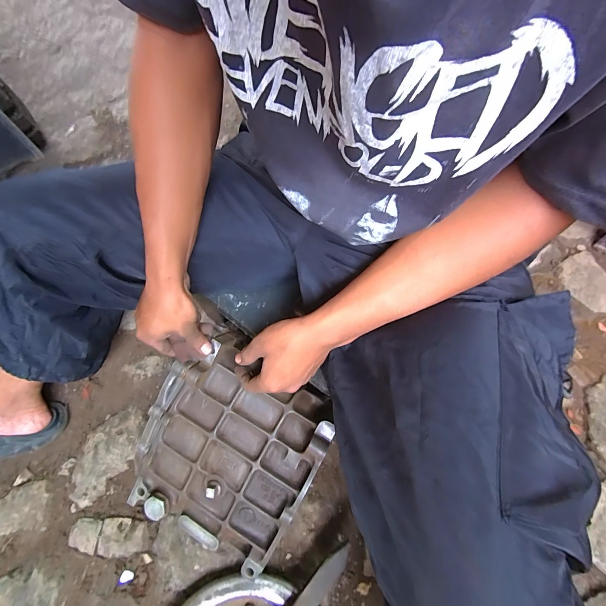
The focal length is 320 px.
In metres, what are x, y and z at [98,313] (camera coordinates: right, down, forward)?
(-0.362, 0.018, 0.565)

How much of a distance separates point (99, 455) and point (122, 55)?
1315mm

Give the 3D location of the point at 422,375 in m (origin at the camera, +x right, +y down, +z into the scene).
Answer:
(0.103, 0.062, 0.274)

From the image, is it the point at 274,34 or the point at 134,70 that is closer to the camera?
the point at 274,34

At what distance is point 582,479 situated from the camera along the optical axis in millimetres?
219

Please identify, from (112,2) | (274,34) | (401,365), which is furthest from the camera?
(112,2)

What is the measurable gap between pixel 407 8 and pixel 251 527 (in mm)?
550

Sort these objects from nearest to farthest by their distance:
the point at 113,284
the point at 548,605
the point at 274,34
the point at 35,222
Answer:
1. the point at 548,605
2. the point at 274,34
3. the point at 35,222
4. the point at 113,284

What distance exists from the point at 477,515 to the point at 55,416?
752 mm

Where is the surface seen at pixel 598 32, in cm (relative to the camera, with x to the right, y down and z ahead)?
(13.2, -12.1, 14.2)

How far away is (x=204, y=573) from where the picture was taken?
0.54 meters

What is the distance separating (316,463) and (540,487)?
27.5 cm

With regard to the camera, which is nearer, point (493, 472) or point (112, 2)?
point (493, 472)

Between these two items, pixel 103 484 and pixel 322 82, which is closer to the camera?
pixel 322 82

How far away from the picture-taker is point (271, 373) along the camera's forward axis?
0.36 meters

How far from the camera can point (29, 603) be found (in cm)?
53.2

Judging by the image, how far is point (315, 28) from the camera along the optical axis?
0.652 feet

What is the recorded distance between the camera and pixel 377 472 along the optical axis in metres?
0.27

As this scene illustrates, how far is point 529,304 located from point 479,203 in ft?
0.35

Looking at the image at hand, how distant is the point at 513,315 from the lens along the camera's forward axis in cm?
29.1

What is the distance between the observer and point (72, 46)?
117.0 centimetres

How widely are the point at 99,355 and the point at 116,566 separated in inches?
14.50

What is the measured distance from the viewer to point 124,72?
44.24 inches
